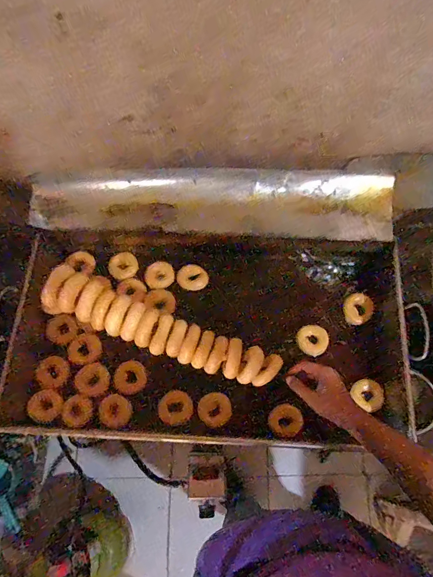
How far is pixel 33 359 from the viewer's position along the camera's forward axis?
0.835 m

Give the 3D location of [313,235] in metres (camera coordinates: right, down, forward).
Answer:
(0.240, -0.125, 0.896)

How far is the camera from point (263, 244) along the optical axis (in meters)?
0.928

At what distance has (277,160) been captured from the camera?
833mm

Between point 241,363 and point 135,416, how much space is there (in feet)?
1.048

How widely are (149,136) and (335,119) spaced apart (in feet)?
1.275

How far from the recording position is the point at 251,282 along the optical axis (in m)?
0.950

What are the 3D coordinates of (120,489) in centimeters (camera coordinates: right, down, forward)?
(-39.1, 82.5, 139.6)

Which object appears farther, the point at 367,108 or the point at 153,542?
the point at 153,542

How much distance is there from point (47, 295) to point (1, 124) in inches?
15.97

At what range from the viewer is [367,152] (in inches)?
31.54

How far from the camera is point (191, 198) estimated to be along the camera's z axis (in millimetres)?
897

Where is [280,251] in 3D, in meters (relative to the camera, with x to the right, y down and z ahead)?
(0.165, -0.091, 0.926)

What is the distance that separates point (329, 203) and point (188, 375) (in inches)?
20.92

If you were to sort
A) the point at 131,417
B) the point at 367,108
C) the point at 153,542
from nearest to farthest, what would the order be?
the point at 367,108
the point at 131,417
the point at 153,542

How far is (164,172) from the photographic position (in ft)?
2.863

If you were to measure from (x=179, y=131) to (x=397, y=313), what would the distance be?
0.624 m

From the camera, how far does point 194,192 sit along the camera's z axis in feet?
2.920

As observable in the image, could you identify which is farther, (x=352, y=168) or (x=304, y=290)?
(x=304, y=290)

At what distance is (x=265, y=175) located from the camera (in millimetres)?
852

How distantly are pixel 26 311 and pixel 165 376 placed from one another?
1.169 ft

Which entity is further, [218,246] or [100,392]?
[218,246]

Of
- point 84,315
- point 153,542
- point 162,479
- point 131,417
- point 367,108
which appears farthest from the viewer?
point 153,542
